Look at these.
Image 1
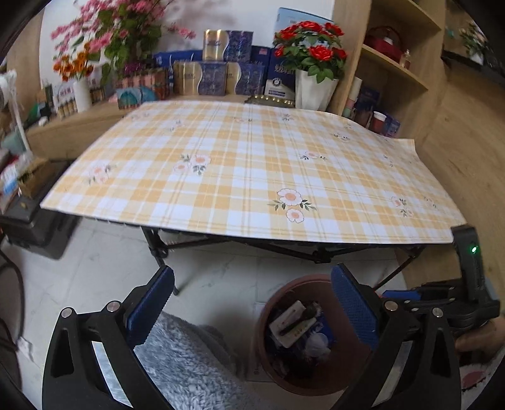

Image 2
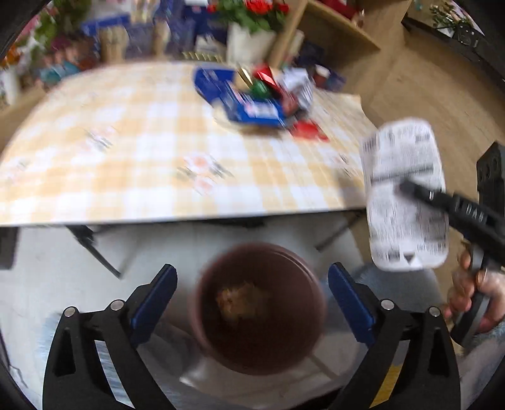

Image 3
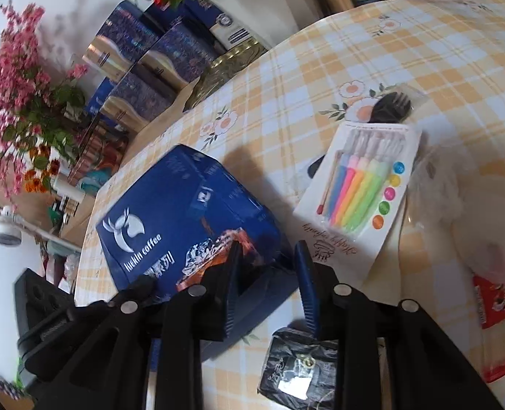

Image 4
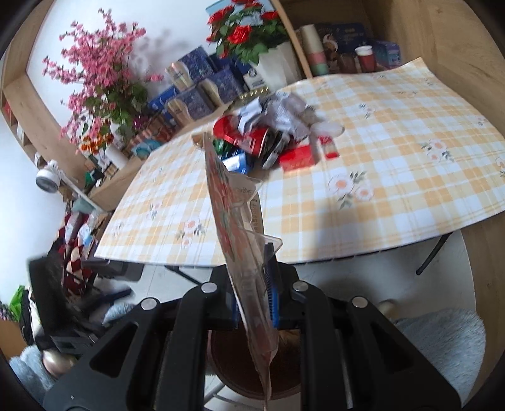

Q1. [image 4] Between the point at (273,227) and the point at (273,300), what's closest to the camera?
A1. the point at (273,300)

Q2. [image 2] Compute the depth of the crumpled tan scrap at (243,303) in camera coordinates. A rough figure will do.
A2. approx. 0.49 meters

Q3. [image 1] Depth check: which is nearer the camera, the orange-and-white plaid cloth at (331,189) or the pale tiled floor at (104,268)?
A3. the orange-and-white plaid cloth

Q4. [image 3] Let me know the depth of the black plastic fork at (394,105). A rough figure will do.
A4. approx. 0.14 meters

